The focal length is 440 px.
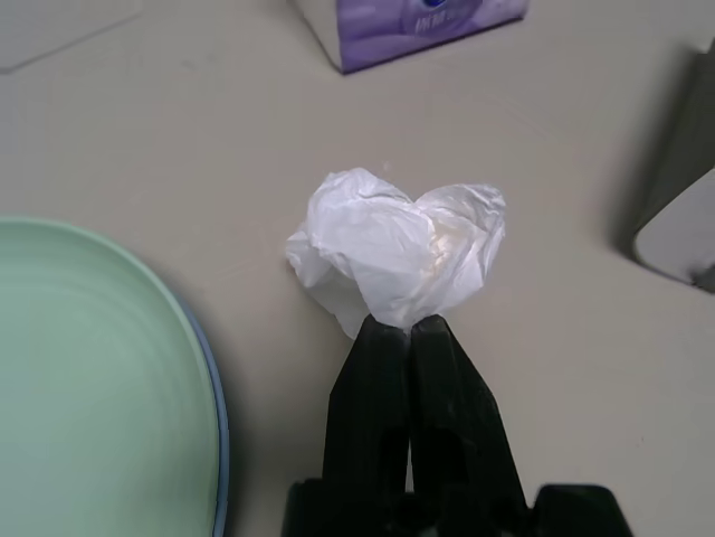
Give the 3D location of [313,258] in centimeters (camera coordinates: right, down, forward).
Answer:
(-1.3, -0.4, 12.3)

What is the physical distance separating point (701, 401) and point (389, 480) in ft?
0.416

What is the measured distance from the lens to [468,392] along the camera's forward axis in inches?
3.32

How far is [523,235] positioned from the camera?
18.1 centimetres

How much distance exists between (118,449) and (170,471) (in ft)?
0.069

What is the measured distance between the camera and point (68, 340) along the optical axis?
15.5 cm

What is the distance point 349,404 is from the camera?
8.3cm

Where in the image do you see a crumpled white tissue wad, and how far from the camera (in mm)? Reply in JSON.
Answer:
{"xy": [397, 252], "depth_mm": 108}

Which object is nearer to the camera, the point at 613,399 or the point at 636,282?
the point at 613,399

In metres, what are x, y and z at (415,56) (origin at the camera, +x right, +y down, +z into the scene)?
(0.033, -0.123, 0.249)

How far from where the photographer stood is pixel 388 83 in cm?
23.8

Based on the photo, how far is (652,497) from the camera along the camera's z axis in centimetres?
13.0

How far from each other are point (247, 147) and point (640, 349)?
0.630 ft

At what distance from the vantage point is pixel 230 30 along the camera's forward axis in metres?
0.277

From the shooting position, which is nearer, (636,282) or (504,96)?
(636,282)

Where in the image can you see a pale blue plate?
[223, 448]

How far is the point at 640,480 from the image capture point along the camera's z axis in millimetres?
133

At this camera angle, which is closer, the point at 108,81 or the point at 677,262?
the point at 677,262

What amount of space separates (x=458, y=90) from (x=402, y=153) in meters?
0.055
